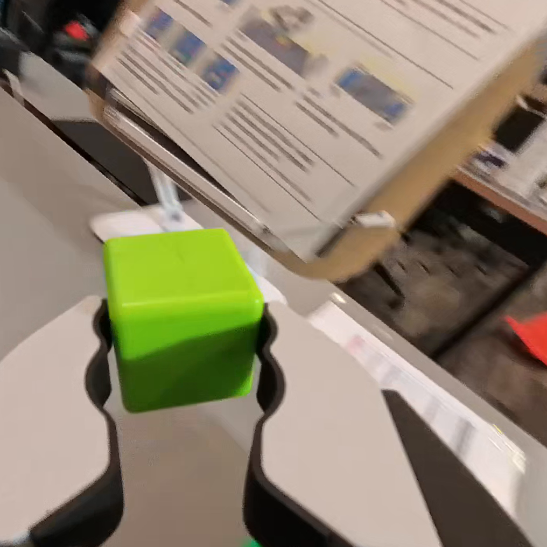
Query: Depth to the poster board seen at [370, 7], please. Use m.
Result: ~0.377m
Query: Please report the distance between the lens and the surface at [196, 70]. Use m.
Result: ~0.396m
Query: Where along the depth axis is the surface at [183, 161], counting from the camera, in m?
Result: ~0.395m
Query: The lime green cube seen at [182, 314] — depth, in m?
Result: ~0.110m
Query: Tell me the distance from the camera to the surface at [441, 510]. Use m.
Result: ~0.071m
